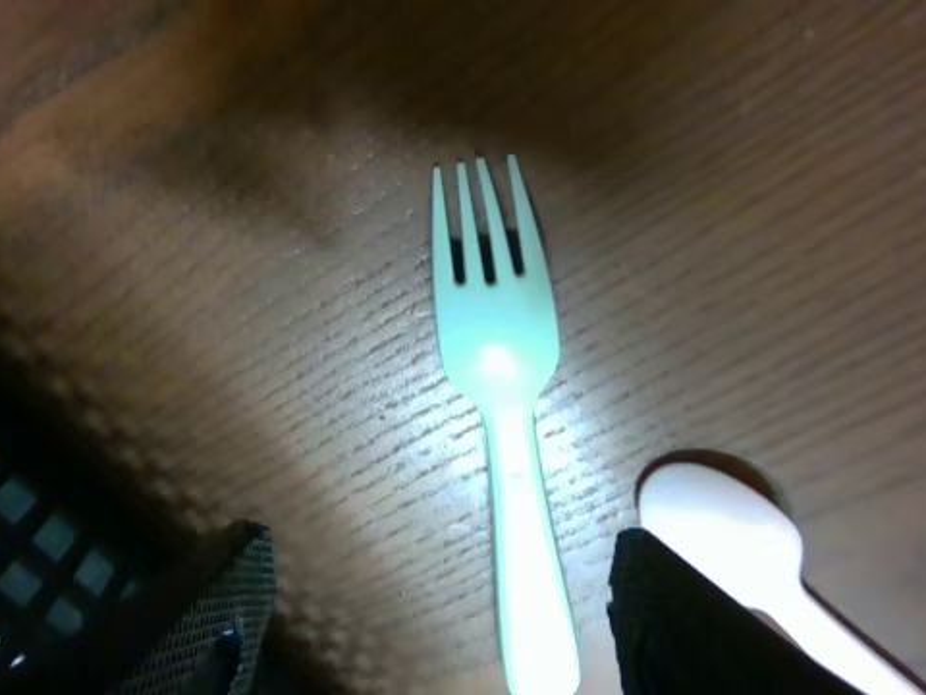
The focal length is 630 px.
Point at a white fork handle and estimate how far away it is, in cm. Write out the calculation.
Pixel: (531, 597)
Opposite edges: (497, 558), (556, 549)
Size in pixels = sqrt((556 - 497)**2 + (558 - 549)**2) = 60 px
Real size ~ 1.6 cm
Depth = focal length * real size / size in pixels = 630 * 1.6 / 60 = 16.8 cm
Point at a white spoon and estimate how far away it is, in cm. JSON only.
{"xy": [707, 514], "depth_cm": 16.3}
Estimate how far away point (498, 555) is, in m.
0.17
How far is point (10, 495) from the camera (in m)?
0.13
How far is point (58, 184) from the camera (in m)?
0.13
